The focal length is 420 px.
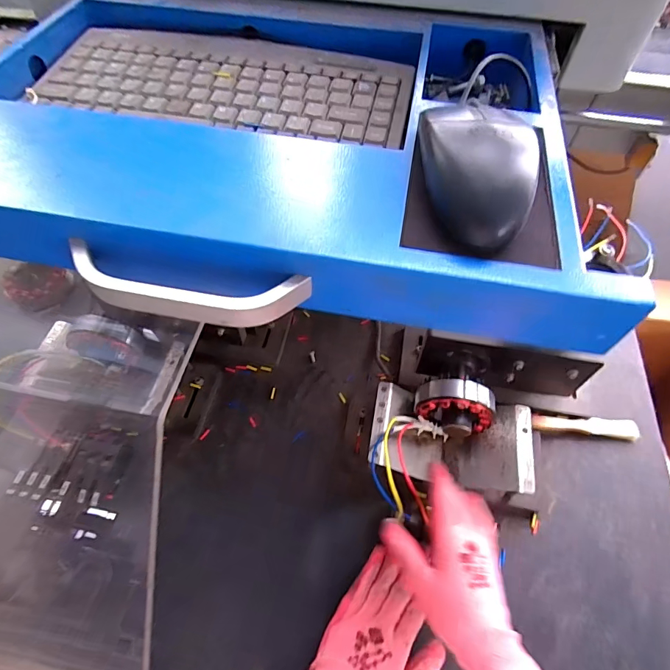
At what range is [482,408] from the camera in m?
0.447

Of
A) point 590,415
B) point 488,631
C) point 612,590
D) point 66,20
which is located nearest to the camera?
point 488,631

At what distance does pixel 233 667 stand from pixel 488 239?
45.1cm

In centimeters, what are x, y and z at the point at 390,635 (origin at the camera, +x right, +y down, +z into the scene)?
(5.1, 27.8, 38.4)

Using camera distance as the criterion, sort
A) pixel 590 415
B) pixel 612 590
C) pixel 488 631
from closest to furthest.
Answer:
pixel 488 631 → pixel 612 590 → pixel 590 415

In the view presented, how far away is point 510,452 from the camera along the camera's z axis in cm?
47.0

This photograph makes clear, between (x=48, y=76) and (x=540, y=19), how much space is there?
16.59 inches

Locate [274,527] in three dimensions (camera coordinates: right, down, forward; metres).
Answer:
(-0.070, 0.224, 0.482)

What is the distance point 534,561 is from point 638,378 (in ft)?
1.009

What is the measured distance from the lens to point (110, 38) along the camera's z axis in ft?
1.191

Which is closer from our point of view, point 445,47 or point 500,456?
point 445,47

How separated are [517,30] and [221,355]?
0.485 metres

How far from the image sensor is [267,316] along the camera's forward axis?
0.219 metres

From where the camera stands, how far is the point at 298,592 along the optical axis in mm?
444

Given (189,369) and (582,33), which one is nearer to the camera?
(582,33)

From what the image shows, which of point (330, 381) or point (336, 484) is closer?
point (336, 484)

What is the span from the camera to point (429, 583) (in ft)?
1.141

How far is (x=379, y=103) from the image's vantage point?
32.2 centimetres

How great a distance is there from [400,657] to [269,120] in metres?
0.472

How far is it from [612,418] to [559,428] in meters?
0.088

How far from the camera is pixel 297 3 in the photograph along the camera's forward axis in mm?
381

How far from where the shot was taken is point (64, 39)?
1.166 feet

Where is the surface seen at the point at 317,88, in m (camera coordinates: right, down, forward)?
(-0.014, -0.196, 0.330)
